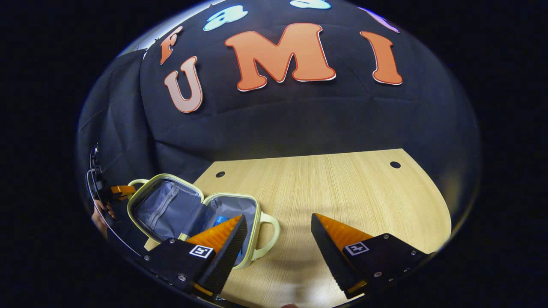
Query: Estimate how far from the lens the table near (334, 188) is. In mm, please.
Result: 442 mm
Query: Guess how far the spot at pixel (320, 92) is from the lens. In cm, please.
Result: 41.9 cm
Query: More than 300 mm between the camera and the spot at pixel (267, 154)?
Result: Yes
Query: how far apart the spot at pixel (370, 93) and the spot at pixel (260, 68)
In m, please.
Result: 0.421 m
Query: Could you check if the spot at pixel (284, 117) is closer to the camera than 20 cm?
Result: No
